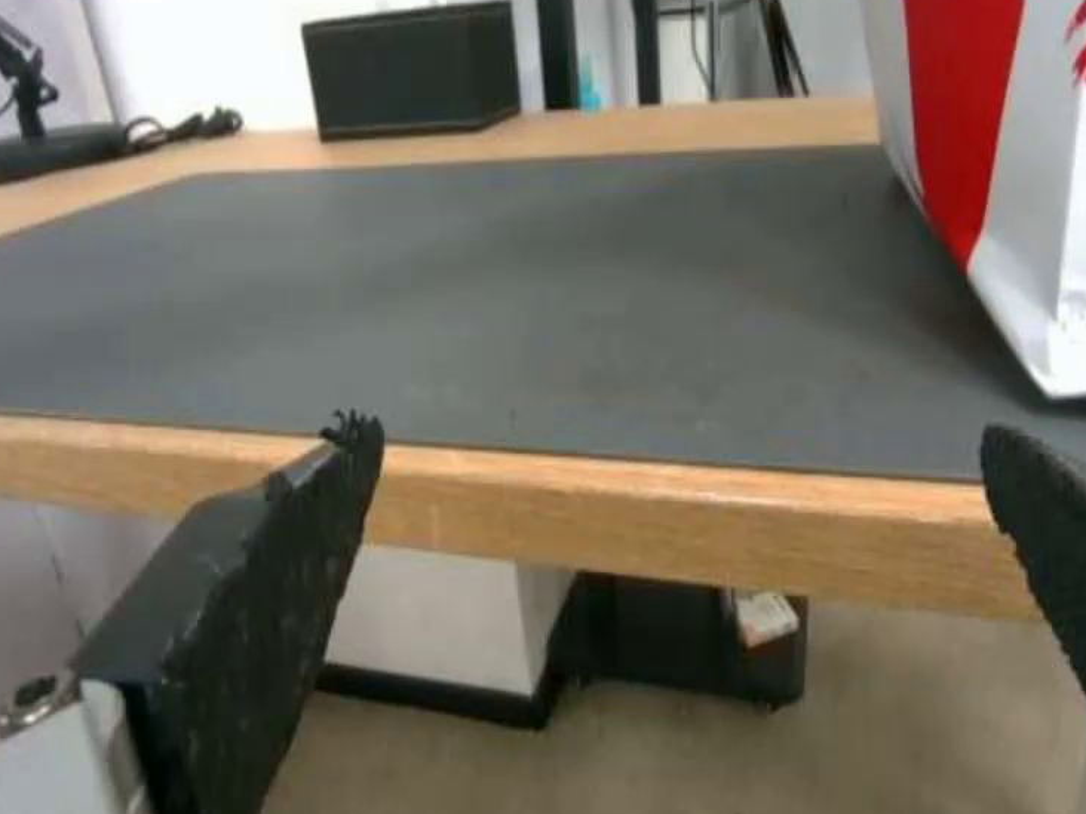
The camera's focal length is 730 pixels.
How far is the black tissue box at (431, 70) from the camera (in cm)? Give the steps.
Physical size: about 22.8 cm
Opposite edges: (312, 83), (516, 61)
Apparent size = sqrt((516 - 312)^2 + (83 - 61)^2) = 205 px
Distance = focal length * physical size / apparent size = 730 * 22.8 / 205 = 81.2 cm
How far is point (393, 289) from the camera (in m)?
0.390
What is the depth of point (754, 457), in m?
0.235
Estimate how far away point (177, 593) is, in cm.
8.2
